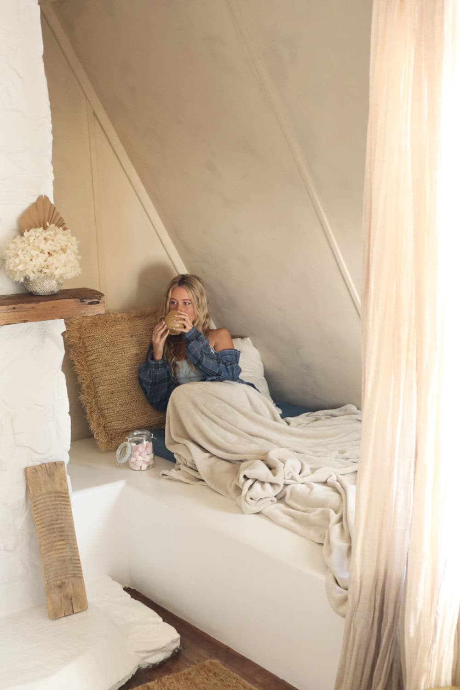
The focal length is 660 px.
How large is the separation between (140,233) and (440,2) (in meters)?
2.40

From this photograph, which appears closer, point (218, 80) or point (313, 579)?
point (313, 579)

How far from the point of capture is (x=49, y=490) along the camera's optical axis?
2357mm

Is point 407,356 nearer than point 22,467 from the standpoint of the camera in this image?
Yes

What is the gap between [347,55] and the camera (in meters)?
2.18

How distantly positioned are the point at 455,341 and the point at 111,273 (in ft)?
7.82

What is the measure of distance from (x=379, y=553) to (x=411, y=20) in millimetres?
1223

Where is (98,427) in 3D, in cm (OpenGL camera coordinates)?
(-64, -40, -320)

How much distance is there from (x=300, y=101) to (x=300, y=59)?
17cm

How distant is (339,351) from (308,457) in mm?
689

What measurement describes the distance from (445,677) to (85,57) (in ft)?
9.64

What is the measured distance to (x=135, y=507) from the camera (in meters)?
2.81

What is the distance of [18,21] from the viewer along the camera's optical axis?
7.10 ft

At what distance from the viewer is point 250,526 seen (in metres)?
2.38

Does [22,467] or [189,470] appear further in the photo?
[189,470]

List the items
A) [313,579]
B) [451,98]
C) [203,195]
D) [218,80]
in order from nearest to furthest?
1. [451,98]
2. [313,579]
3. [218,80]
4. [203,195]

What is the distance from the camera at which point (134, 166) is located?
347 centimetres

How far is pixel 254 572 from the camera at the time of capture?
89.6 inches

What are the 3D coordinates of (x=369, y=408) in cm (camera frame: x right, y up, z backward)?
(33, -15, -157)

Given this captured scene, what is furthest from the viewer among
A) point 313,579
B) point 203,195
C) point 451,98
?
point 203,195

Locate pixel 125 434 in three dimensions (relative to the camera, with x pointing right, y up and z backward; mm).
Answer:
(-518, -443, -3260)

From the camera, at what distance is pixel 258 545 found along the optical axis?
88.9 inches

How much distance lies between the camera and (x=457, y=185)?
4.54 ft
